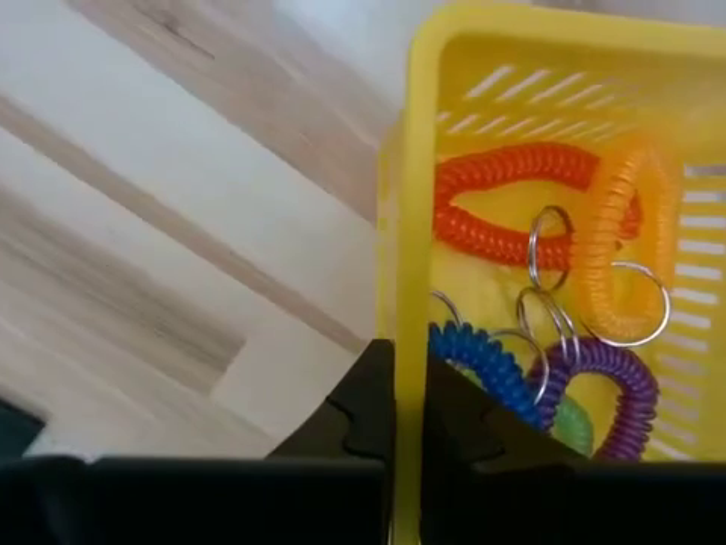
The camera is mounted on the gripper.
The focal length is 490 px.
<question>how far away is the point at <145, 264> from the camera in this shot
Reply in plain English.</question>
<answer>Maybe 6.6 inches.</answer>
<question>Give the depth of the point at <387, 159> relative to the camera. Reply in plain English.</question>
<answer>Close to 6.8 inches.</answer>
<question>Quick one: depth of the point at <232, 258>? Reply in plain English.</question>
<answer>6.7 inches or so.</answer>
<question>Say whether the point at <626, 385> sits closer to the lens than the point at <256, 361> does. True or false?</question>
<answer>true</answer>
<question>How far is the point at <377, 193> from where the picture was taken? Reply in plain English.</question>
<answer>I'd say 6.9 inches.</answer>
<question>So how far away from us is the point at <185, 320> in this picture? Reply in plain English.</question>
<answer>Somewhere near 6.8 inches.</answer>
